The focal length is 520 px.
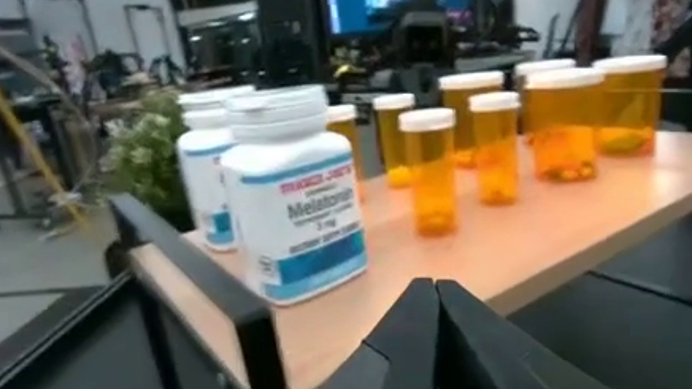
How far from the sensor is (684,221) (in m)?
0.586

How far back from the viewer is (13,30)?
4.333 meters

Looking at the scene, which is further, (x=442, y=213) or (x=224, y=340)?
(x=442, y=213)

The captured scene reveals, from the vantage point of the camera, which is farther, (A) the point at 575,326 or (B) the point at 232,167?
(A) the point at 575,326

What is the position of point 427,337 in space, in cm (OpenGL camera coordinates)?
(1.2, -2.2, -7.7)

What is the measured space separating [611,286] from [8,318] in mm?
2766

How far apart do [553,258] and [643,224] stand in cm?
6.9

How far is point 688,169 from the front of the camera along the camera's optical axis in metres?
0.318

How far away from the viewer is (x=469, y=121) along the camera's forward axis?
14.92 inches

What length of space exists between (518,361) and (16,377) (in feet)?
1.659

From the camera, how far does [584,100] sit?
1.007 ft

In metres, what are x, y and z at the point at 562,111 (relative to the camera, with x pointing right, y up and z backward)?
(0.134, 0.051, -0.311)

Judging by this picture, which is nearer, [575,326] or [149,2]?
[575,326]

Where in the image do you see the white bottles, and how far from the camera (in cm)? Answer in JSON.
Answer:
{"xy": [292, 189], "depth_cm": 20.0}

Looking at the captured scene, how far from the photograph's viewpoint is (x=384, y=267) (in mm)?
234

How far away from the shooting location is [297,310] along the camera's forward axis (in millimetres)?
206

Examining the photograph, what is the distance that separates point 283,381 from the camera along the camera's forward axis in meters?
0.145

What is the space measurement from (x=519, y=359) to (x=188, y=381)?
1.339ft
